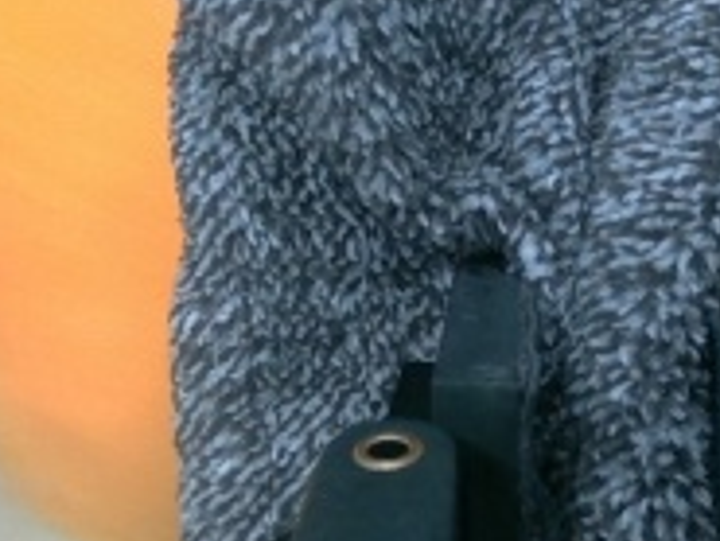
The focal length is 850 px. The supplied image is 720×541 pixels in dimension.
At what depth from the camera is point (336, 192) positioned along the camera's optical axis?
0.312 feet

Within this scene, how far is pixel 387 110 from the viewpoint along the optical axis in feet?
0.296

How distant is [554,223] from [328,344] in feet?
0.093

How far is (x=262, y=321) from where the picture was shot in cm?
9.8

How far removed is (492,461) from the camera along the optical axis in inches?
2.89

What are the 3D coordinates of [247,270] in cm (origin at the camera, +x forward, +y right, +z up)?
(9.7, -1.2, 0.0)

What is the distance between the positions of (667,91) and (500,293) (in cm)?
2.7

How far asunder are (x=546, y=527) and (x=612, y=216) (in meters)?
0.033

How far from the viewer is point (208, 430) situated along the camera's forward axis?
10.0 cm

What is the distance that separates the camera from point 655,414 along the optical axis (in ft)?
0.258

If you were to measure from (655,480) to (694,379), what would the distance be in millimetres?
11

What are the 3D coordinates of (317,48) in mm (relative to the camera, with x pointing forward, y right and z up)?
(89, -4, 23)

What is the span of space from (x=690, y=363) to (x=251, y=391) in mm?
48

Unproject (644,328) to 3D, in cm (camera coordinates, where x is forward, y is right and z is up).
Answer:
(8.0, 2.8, -0.6)

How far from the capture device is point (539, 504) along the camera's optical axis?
8.6 centimetres

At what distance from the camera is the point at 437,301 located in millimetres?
94

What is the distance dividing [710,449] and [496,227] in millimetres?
32

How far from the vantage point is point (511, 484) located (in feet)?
0.241
